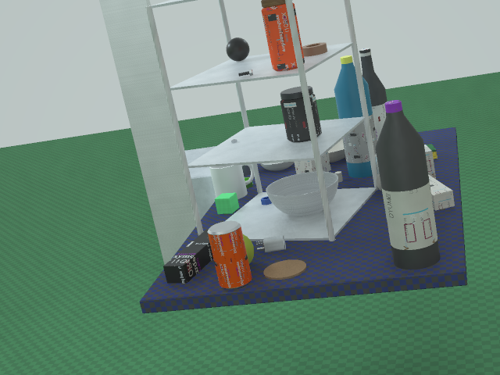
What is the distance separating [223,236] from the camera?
1.574 meters

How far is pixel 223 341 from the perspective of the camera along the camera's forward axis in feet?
9.160

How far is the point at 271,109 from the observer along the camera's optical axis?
6382 millimetres

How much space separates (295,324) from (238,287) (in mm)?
1246

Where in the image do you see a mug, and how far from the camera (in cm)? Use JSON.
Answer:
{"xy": [230, 180], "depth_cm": 215.5}

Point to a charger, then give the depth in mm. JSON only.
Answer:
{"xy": [272, 244], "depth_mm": 1750}

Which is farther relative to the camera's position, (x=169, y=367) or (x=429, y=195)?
(x=169, y=367)

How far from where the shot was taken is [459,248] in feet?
5.194

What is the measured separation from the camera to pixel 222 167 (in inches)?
87.68

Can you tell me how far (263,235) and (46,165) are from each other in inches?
177.49

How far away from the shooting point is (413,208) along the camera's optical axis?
1.494 meters

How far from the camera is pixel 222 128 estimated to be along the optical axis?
6.083 meters

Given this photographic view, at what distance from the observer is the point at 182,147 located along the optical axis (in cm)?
184.0

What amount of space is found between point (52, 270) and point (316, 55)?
2.358m

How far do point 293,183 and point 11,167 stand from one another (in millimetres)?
4659

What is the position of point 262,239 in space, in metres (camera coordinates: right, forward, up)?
(0.027, 1.835, -0.116)

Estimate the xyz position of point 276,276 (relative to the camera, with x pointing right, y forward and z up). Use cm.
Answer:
(5.1, 161.7, -17.6)

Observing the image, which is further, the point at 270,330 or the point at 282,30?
the point at 270,330

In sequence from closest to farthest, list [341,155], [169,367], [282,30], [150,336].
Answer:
[282,30]
[341,155]
[169,367]
[150,336]
